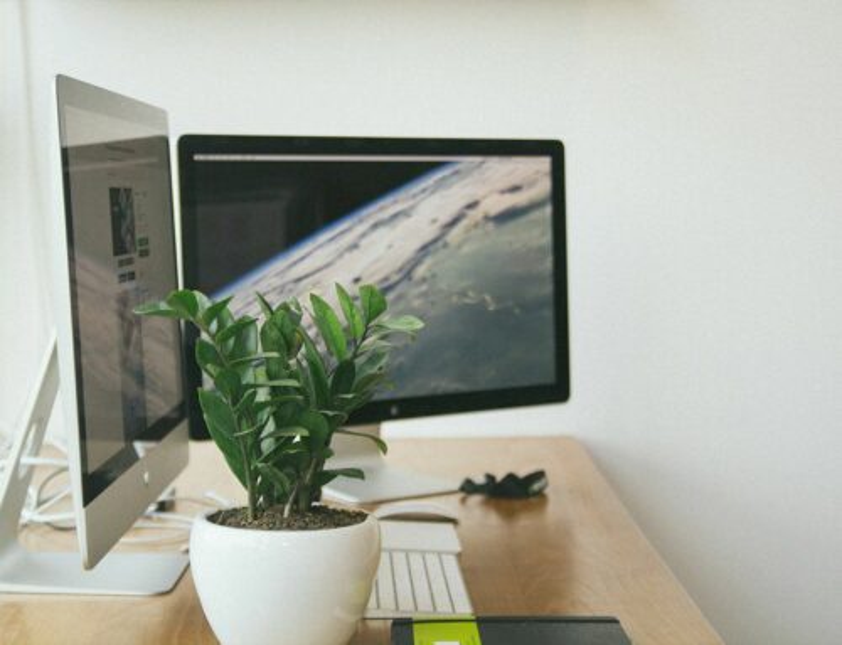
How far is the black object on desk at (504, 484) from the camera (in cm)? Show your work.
Endpoints: (458, 489), (548, 482)
True span ~ 12.5 cm
Span in the image = sqrt((548 - 458)**2 + (489 - 482)**2) = 90 px
Focal length ~ 1190 px
Distance from the camera = focal length * true span / span in the image = 1190 * 12.5 / 90 = 165.3 cm
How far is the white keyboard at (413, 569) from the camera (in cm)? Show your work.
Endpoints: (366, 610), (473, 610)
True span ~ 11.3 cm
Span in the image = 473 - 366 = 107 px
Distance from the camera = focal length * true span / span in the image = 1190 * 11.3 / 107 = 125.7 cm
